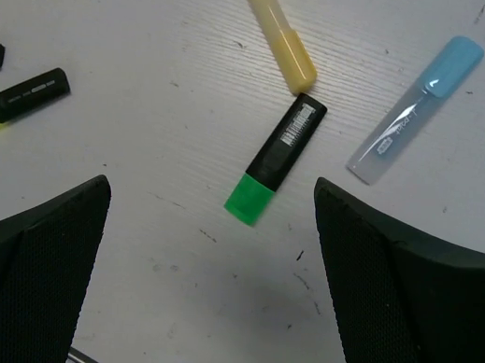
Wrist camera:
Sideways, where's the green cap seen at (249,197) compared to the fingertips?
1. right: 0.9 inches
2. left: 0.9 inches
1. right: 0.9 inches

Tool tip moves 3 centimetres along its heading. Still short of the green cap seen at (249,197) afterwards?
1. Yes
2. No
1. Yes

